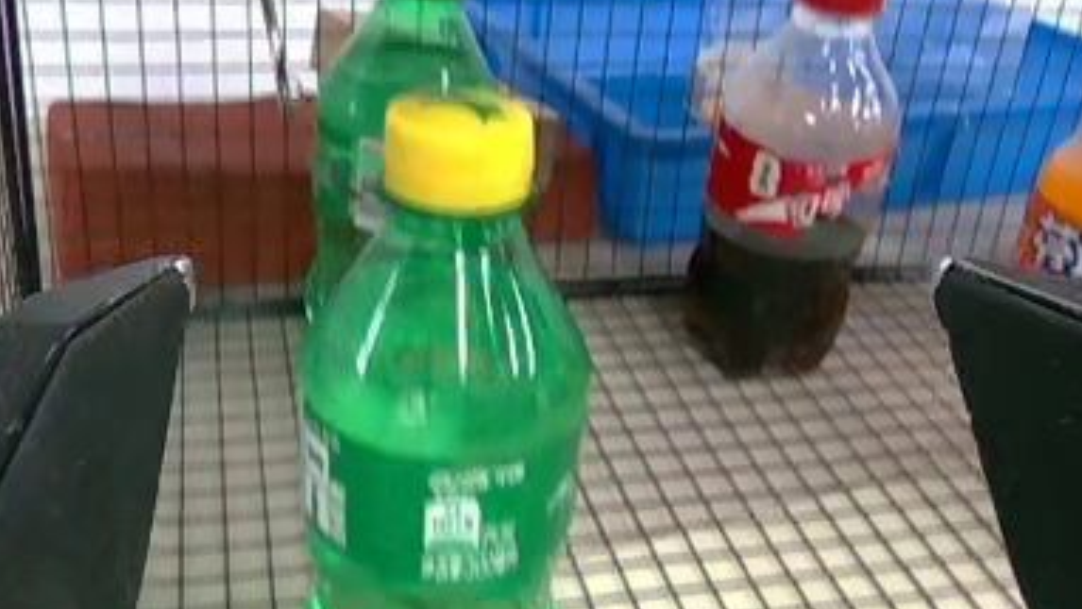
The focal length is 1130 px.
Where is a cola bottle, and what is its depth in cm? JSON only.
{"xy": [805, 131], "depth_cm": 37.8}
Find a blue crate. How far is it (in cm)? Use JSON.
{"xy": [958, 154], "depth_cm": 54.3}
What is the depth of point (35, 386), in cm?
7.2
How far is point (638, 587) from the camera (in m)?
0.33
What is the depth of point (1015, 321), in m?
0.09
